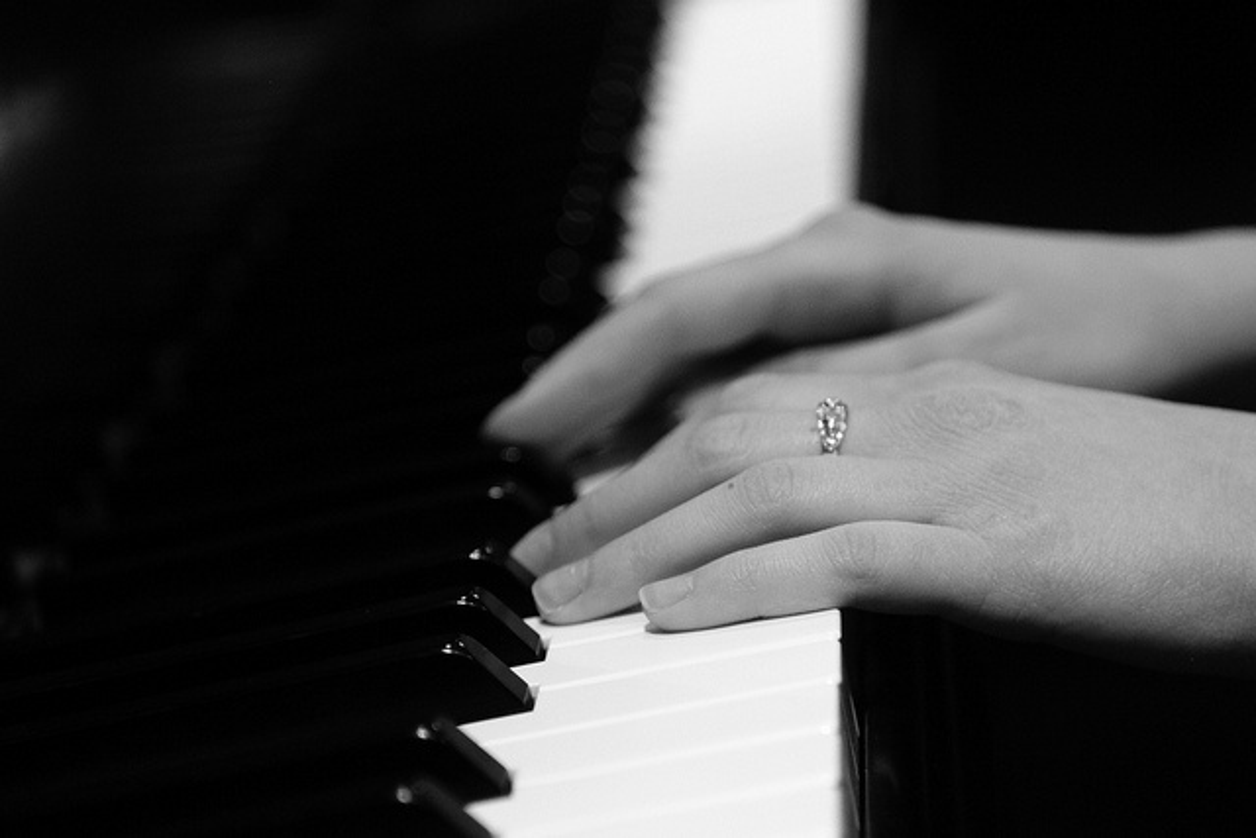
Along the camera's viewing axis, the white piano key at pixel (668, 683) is 31.1 centimetres out.
